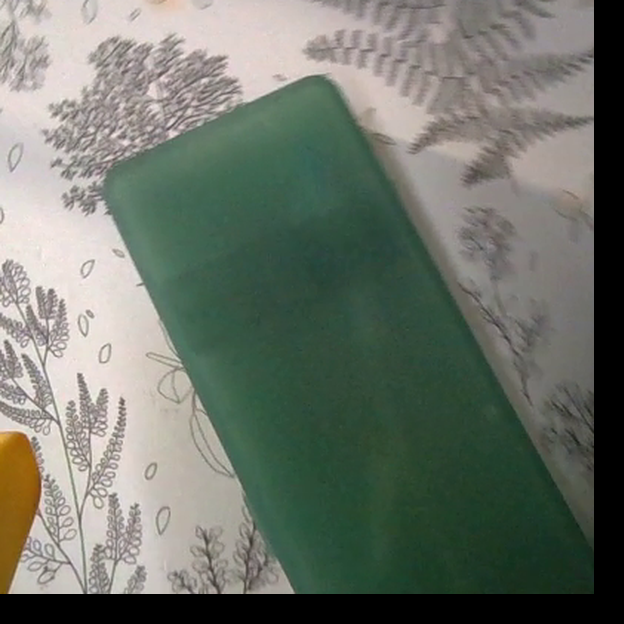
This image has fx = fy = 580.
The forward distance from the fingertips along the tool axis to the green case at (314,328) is 0.058 m.
